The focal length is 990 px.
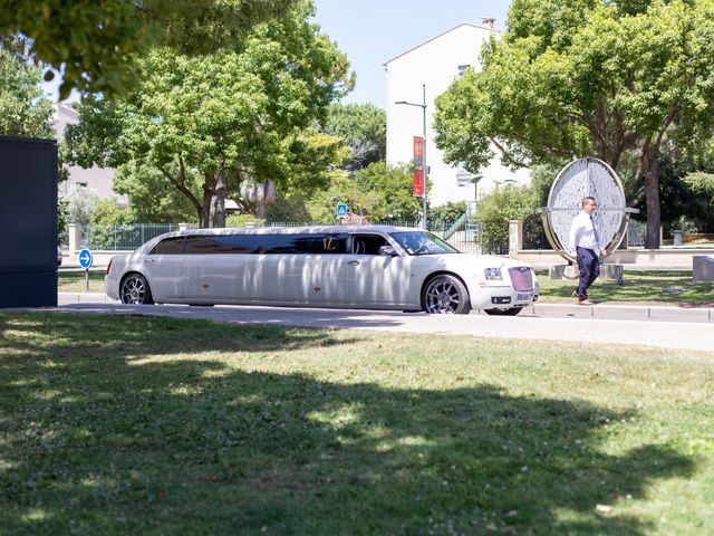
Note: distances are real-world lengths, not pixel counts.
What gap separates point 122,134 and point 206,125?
336 centimetres

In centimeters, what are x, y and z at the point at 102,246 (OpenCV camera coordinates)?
(-1258, -107, 4897)

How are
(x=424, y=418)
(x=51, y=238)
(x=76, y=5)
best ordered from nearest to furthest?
1. (x=76, y=5)
2. (x=424, y=418)
3. (x=51, y=238)

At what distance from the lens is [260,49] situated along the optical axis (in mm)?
35250

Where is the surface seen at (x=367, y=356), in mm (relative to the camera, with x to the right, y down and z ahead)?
(101, 843, 9438)

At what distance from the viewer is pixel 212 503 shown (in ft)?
16.0

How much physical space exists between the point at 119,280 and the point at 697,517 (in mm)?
15437

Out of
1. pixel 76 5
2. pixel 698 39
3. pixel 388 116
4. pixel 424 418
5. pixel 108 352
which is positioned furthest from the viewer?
pixel 388 116

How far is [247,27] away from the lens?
16.3 metres

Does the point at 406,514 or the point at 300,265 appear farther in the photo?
the point at 300,265

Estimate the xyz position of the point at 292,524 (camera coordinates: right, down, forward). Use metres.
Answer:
(-0.29, 1.16, 4.49)

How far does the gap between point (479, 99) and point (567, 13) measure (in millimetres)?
3918

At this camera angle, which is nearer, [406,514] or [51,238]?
[406,514]

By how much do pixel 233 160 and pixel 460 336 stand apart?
24.3 m

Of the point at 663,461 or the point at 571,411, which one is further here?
the point at 571,411

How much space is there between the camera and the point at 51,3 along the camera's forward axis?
4082mm

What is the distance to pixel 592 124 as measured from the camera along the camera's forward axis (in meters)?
31.8

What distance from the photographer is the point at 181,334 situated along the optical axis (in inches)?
475

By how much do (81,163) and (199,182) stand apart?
74.7ft

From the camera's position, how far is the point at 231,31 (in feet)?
53.1

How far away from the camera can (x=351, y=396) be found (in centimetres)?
723

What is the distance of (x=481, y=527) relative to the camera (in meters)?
4.41

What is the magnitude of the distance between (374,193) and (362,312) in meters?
47.4
